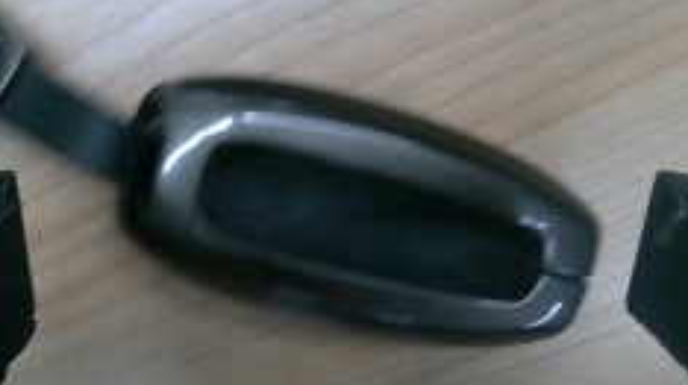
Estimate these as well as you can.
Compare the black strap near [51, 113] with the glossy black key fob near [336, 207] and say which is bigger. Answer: the glossy black key fob
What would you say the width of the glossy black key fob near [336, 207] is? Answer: approximately 3.8 cm
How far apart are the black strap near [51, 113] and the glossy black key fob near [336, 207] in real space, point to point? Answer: approximately 5.2 cm
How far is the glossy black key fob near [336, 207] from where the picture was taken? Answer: approximately 11.6 cm
